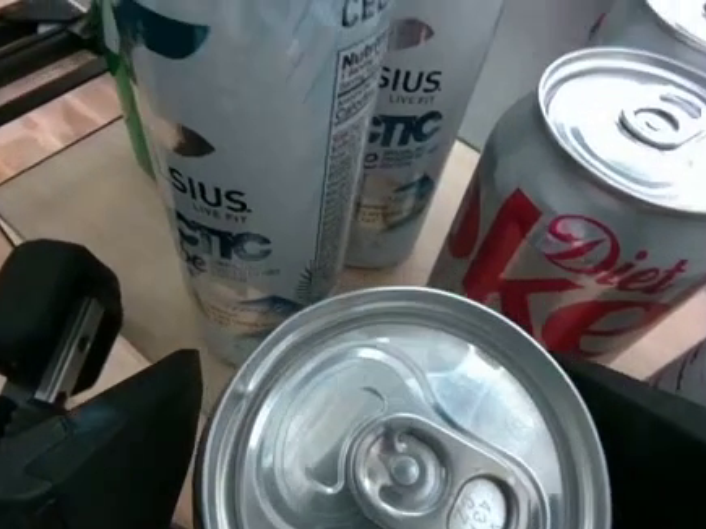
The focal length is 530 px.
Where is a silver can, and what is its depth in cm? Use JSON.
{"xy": [400, 460], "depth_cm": 7.3}
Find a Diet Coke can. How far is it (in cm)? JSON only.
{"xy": [627, 171], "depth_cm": 10.9}
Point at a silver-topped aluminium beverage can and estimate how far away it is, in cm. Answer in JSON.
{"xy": [440, 38], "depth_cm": 14.0}
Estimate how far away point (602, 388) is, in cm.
8.6
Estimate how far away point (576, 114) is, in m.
0.119
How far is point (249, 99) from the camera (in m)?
0.096
